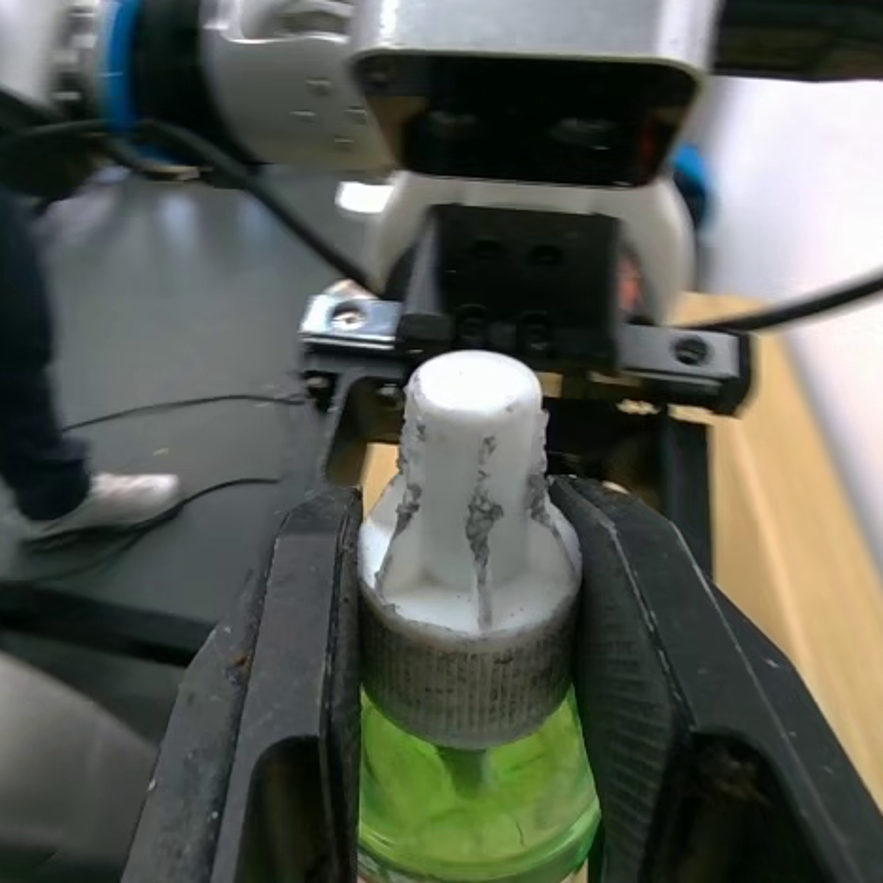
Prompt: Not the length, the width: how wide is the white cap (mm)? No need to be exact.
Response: 24

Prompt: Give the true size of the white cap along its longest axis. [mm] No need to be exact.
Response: 44

